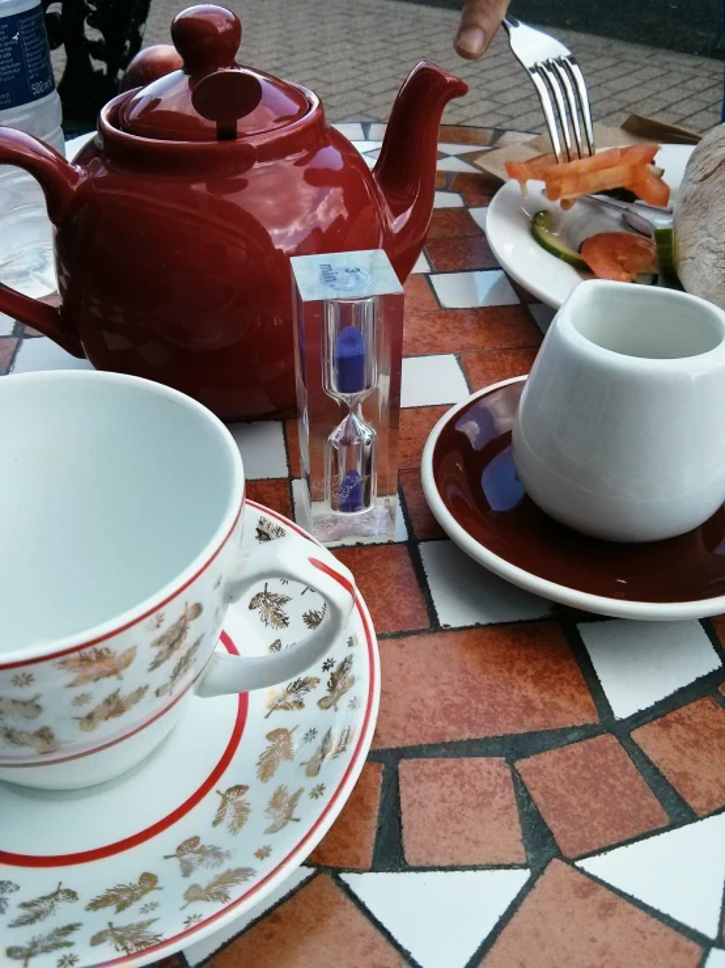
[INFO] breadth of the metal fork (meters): 0.025
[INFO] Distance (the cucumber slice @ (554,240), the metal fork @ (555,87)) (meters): 0.103
